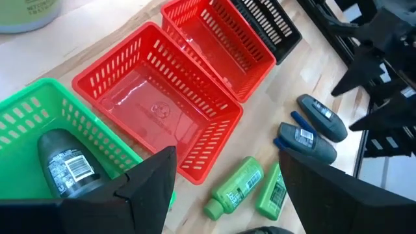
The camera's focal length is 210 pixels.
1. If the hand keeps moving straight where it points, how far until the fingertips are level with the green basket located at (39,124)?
approximately 8.4 cm
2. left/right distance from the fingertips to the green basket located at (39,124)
17.0 cm left
